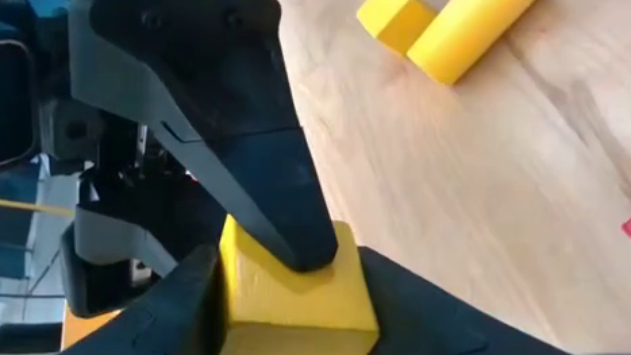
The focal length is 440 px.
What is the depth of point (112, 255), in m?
0.15
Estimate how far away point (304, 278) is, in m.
0.09
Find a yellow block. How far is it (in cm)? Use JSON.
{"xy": [300, 331], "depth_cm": 8.1}
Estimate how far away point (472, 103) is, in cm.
22.4
